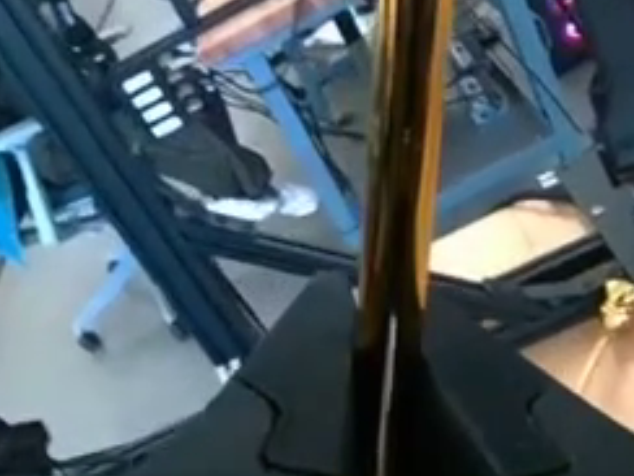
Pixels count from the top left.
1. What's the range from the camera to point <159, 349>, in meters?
~2.579 m
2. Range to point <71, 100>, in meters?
~0.552 m
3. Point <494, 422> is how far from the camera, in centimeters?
~7.0 cm
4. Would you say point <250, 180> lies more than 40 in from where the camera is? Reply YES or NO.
YES
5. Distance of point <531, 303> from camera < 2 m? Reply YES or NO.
YES
